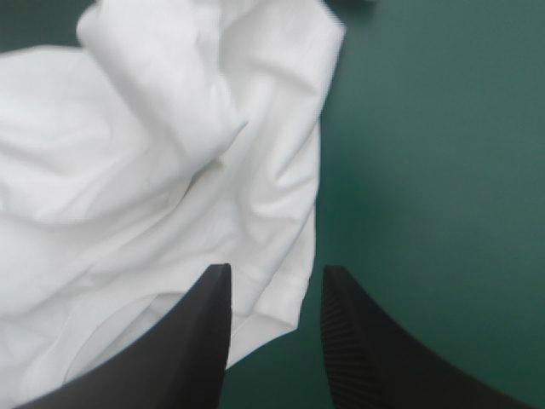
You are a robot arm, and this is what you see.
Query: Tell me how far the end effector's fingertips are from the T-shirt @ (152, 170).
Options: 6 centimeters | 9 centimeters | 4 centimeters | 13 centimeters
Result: 13 centimeters
